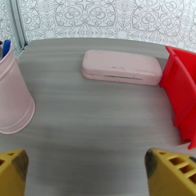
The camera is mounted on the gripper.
Q1. How far must the end effector move forward until its tips are level with the flat pink case @ (122, 67)? Tell me briefly.
A1. Estimated 0.177m.

Q2. From the wrist camera, does the flat pink case @ (122, 67) show up left or right of the gripper? Tell me briefly.
A2. Hmm, right.

